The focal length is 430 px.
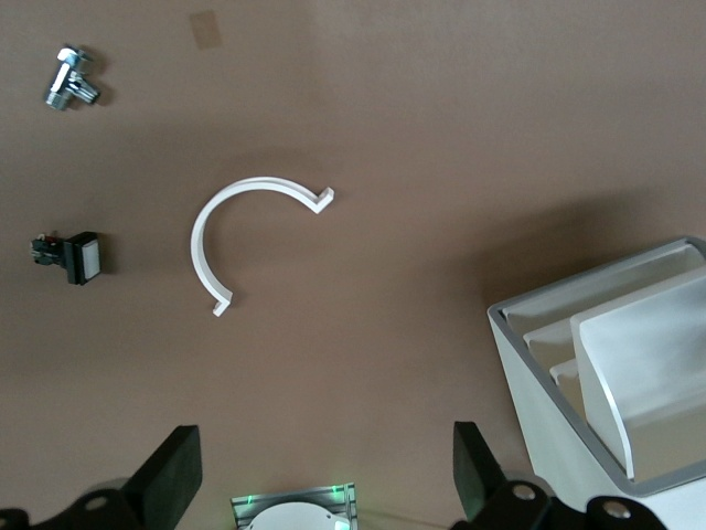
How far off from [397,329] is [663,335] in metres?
0.284

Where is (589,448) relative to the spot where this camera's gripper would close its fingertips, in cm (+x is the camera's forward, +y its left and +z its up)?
(18.5, -20.2, -8.5)

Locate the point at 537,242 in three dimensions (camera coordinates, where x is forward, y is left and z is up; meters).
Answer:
(0.525, -0.223, 0.034)

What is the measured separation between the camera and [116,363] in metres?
0.529

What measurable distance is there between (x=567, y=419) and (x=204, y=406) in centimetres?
44.1

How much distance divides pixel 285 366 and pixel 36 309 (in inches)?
11.60

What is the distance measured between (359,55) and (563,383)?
0.377 m

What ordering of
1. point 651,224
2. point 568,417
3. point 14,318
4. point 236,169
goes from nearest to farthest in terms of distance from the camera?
point 568,417 → point 236,169 → point 14,318 → point 651,224

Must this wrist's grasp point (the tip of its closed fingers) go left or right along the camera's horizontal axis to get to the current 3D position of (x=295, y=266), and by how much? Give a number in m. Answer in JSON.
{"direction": "left", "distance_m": 0.061}

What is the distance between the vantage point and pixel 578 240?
0.530 meters

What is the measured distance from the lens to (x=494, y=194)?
1.613ft

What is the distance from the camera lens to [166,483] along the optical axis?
0.404 ft

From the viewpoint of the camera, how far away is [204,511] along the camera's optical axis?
2.160ft

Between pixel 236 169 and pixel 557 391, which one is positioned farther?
pixel 236 169

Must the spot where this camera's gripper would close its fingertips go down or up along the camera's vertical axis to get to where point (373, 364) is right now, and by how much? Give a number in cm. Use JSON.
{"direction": "down", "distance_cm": 6.6}

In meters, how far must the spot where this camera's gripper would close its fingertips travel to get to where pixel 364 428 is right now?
0.490

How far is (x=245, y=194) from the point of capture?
18.06 inches

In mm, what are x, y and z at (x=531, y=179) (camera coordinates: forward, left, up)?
(489, -200, 104)

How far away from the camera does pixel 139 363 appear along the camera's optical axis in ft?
1.748

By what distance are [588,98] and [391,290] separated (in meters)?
0.304

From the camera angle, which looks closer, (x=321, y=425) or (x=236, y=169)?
(x=236, y=169)

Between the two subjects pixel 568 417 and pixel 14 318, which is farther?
pixel 14 318

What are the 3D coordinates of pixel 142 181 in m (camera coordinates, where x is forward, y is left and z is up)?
(0.440, 0.221, 0.091)

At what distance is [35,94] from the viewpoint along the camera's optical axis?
0.396 m

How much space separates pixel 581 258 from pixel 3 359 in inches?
28.40

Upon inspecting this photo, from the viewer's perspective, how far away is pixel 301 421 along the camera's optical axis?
1.980 ft

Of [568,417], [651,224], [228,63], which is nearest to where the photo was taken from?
[568,417]
